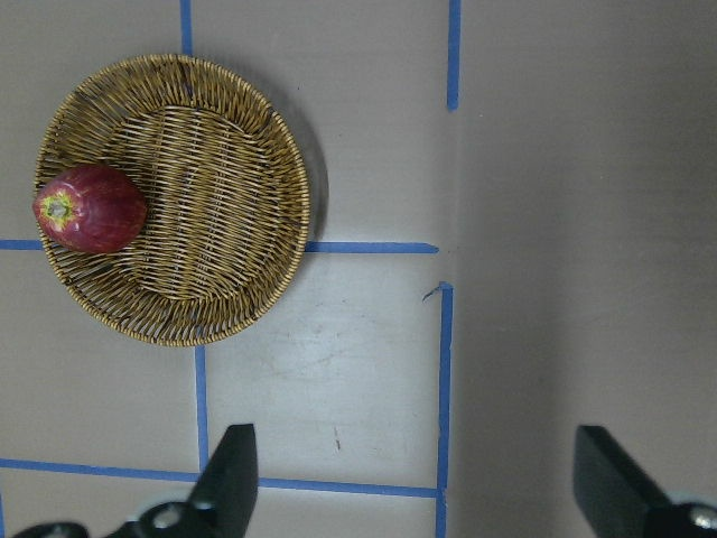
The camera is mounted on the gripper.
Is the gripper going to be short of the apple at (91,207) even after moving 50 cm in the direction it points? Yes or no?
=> no
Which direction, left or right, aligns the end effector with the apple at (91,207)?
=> Confirmed: left.
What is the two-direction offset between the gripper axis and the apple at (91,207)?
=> Move the gripper 23.9 cm left and 3.2 cm up.
